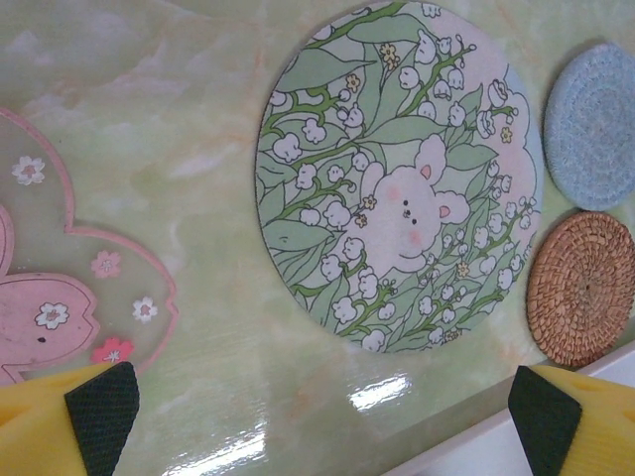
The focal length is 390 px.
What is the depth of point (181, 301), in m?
0.16
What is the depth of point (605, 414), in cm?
6.5
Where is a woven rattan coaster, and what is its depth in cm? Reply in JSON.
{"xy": [583, 288], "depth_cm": 26.2}
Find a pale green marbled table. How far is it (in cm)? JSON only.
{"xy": [198, 129], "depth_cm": 15.9}
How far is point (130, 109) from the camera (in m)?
0.15
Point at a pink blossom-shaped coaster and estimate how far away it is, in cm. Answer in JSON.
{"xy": [60, 307], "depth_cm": 14.5}
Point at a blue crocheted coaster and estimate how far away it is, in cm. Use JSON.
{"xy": [593, 124], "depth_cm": 24.7}
